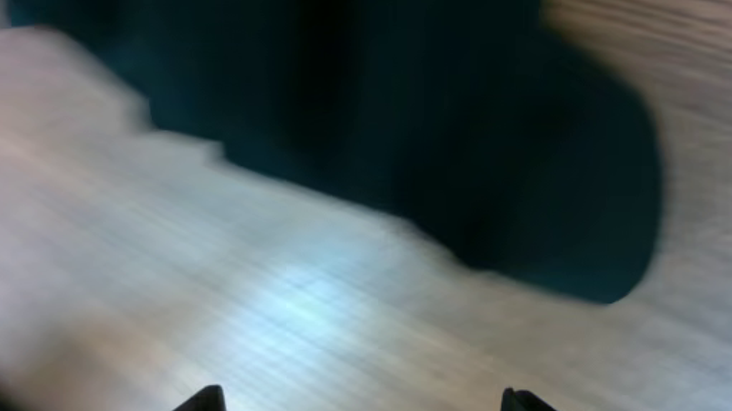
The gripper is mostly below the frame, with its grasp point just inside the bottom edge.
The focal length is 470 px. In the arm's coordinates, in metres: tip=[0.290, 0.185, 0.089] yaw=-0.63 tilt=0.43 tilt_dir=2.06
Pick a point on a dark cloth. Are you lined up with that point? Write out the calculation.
Dark cloth: pixel (398, 95)
Spot straight below the gripper: (470, 273)
Gap right in the image: about -0.031 m
Gap up in the image: about 0.068 m
Image right, in the arm's axes = (cos(yaw), sin(yaw)) = (cos(-0.63), sin(-0.63)) = (0.808, -0.589)
Image up, in the arm's axes = (-sin(yaw), cos(yaw)) = (0.589, 0.808)
Move = gap right * image right + gap up * image up = -0.031 * (0.808, -0.589) + 0.068 * (0.589, 0.808) = (0.015, 0.073) m
Goal = tip + move = (0.290, 0.185) + (0.015, 0.073) = (0.305, 0.258) m
Distance to move = sqrt(0.015^2 + 0.073^2) = 0.075 m
Lined up (within 0.02 m)? 0.075 >= 0.02, so no
